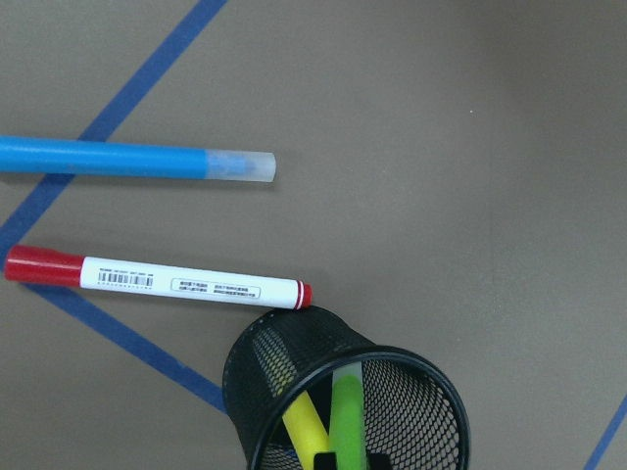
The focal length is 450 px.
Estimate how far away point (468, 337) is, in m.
0.293
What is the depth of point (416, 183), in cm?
27.5
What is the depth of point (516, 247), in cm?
30.1
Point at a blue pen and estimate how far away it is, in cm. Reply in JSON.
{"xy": [23, 154], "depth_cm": 19.8}
